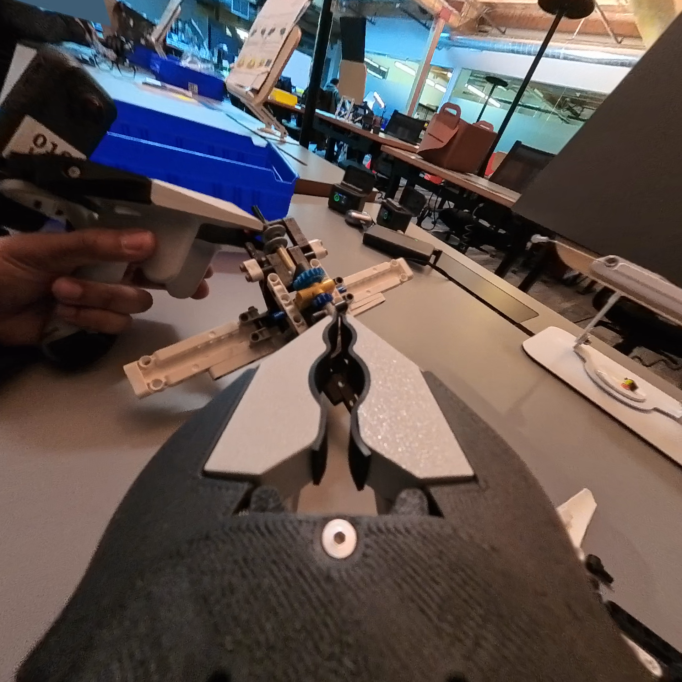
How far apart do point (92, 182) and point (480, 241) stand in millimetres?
2273

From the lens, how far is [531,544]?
0.05 metres

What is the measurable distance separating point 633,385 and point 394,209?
0.49 meters

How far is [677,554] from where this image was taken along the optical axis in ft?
0.72

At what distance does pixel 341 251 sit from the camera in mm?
488

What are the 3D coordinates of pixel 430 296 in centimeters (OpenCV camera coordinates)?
(14.1, -7.1, 45.1)

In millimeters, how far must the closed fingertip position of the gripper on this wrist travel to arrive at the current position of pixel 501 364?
290

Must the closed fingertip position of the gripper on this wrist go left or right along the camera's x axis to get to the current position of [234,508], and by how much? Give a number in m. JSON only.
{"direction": "left", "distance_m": 0.022}

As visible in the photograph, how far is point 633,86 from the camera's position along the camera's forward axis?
1.055ft

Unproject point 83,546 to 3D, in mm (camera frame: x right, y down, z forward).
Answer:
(-120, 96, 134)

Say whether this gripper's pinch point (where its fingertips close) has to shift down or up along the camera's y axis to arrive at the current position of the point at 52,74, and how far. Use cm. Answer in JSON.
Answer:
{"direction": "up", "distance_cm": 15.3}

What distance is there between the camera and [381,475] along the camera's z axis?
2.77 inches

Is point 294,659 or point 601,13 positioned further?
point 601,13

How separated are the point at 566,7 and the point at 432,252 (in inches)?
124.71

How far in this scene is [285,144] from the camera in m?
1.01

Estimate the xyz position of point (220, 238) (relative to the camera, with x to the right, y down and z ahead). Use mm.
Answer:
(-86, -73, 204)

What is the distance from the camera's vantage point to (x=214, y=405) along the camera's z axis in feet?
0.27

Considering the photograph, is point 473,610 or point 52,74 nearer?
point 473,610

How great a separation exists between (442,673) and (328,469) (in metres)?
0.17

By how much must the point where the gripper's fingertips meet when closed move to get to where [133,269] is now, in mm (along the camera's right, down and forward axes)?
(-160, -41, 68)

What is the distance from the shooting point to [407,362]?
3.90 inches

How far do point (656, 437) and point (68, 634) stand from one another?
49.2cm

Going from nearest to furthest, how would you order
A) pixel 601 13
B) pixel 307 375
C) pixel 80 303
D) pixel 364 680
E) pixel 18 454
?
pixel 364 680 → pixel 307 375 → pixel 18 454 → pixel 80 303 → pixel 601 13

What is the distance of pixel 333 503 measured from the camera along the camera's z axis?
17.9 cm

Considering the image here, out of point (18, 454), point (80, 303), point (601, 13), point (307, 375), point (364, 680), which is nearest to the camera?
point (364, 680)

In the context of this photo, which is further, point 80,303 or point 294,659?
point 80,303

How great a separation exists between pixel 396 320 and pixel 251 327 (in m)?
0.22
